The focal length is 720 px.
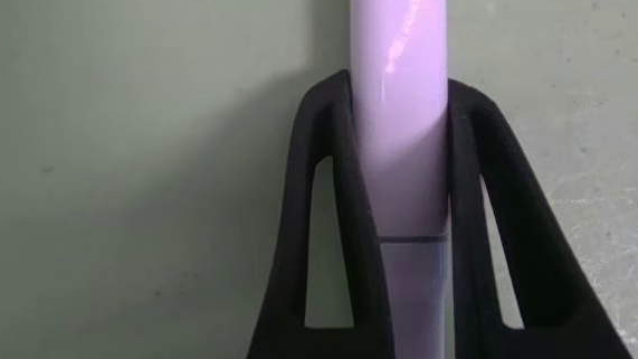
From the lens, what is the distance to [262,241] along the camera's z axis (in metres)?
0.12

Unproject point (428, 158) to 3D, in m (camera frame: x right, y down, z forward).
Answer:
(0.017, -0.004, 0.114)

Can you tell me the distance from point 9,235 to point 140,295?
2.3cm

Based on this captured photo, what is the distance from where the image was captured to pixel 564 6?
125 mm

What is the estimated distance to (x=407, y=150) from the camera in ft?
0.37

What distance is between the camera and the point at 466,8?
0.407 feet

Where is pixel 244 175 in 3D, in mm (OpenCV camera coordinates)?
(-13, -1, 123)

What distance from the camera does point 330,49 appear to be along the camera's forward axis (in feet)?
0.41

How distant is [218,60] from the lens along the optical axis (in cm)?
12.1

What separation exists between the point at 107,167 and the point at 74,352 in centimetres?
3.1

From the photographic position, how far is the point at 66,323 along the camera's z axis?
0.397 feet

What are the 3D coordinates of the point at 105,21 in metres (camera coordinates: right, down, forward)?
(-0.035, -0.026, 0.118)

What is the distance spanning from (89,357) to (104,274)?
0.045ft

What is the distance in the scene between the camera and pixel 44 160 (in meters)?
0.12

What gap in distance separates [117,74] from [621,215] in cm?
9.2

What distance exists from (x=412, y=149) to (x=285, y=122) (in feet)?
0.08

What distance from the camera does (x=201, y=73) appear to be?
0.12 metres

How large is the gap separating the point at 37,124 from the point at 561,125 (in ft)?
0.29
